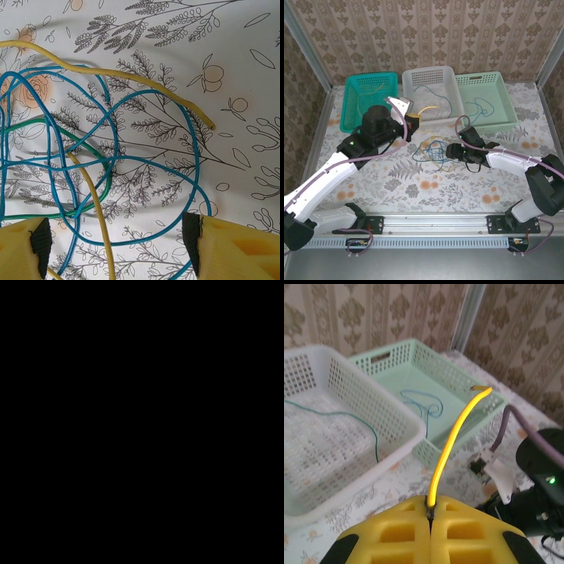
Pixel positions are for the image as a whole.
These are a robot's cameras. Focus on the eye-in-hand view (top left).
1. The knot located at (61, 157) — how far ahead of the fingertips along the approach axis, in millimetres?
Approx. 54 millimetres.
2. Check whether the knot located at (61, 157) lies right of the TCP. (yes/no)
no
